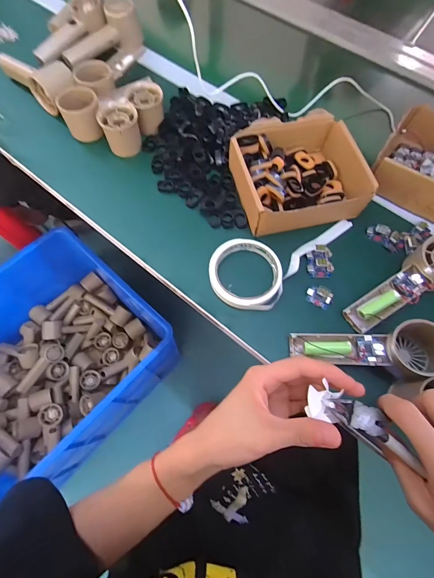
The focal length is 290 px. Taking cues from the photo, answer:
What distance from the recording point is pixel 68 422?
2.592 ft

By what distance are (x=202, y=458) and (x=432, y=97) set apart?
931mm

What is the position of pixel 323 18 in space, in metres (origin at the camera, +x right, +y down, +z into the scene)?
(0.327, -0.833, 0.883)

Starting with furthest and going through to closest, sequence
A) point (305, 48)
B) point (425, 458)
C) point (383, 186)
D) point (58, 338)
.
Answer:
point (305, 48), point (58, 338), point (383, 186), point (425, 458)

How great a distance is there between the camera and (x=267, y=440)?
229 mm

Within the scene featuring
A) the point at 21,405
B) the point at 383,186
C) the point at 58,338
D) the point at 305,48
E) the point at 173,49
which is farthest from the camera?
the point at 173,49

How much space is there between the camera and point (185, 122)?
1.519ft

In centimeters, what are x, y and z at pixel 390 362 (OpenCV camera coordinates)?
(18.7, 7.9, 31.0)

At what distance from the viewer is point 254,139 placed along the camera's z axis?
1.345 feet

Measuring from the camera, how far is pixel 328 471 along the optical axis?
1.463 ft

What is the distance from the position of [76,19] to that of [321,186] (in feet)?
1.748

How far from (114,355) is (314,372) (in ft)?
2.784

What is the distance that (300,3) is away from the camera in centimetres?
89.9

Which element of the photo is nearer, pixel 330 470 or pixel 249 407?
pixel 249 407

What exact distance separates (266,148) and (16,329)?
939 millimetres

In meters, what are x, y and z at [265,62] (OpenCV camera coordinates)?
(0.193, -0.900, 1.139)

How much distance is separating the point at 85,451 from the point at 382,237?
949 millimetres

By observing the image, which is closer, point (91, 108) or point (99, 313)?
point (91, 108)

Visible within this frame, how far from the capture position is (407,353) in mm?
334

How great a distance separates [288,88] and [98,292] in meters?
1.107

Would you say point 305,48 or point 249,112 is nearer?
point 249,112

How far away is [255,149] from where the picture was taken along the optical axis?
0.410 m

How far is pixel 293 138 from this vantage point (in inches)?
16.88
